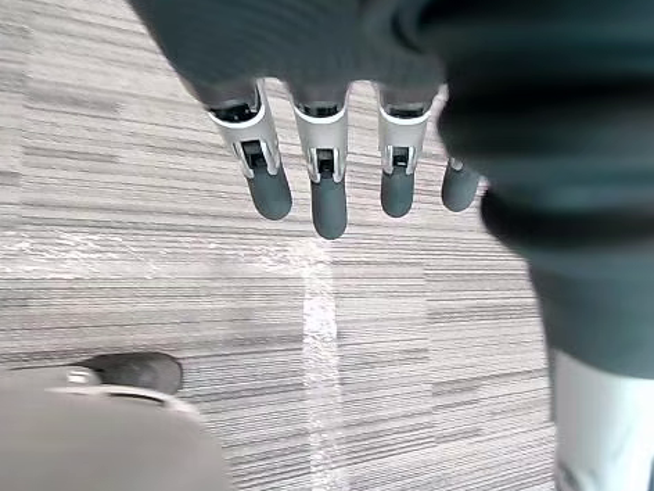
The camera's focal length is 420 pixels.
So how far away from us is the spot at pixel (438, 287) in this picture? 65.4 centimetres
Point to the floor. (119, 283)
